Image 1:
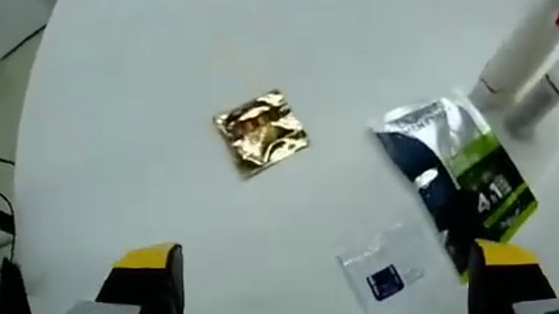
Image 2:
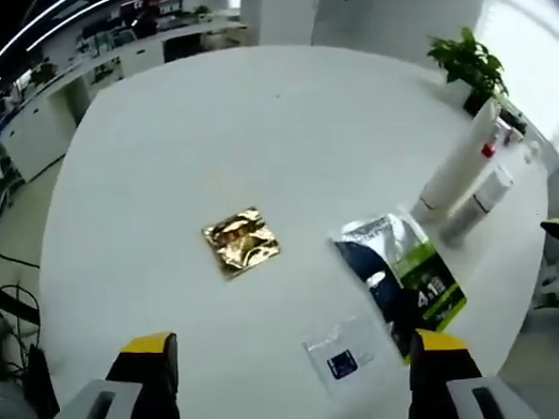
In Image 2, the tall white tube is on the right.
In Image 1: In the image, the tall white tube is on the right.
